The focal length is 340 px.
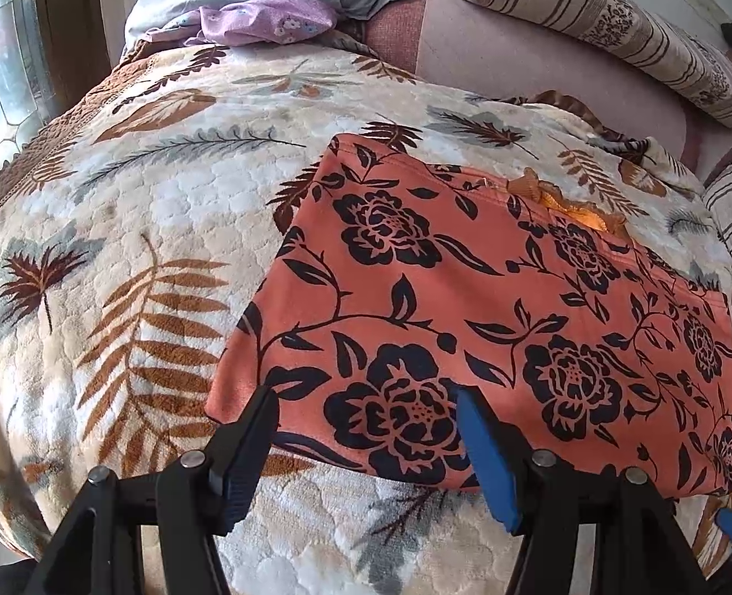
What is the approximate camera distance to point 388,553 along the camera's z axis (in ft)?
0.416

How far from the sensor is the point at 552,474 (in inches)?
2.55

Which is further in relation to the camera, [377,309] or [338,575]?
[377,309]

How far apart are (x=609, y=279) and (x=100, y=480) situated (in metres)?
0.325

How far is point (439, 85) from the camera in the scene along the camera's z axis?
0.462 metres

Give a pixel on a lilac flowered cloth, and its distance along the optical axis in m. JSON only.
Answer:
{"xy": [266, 21], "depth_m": 0.377}

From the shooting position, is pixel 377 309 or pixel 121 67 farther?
pixel 121 67

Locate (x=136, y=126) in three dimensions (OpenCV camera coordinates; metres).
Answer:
(-0.283, -0.213, 0.311)

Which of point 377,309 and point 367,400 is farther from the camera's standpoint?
point 377,309

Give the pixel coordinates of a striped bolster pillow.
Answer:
(610, 19)

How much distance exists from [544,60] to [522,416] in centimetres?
59.6

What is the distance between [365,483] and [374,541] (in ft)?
0.100

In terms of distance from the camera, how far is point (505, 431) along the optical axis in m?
0.084

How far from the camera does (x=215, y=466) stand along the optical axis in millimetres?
69

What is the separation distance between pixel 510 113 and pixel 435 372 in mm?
470

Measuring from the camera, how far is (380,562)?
0.406 feet

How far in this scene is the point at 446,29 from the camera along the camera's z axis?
430mm

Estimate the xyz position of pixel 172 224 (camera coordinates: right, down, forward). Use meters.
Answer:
(-0.148, -0.057, 0.225)

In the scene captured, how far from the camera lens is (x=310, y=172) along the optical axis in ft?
0.917
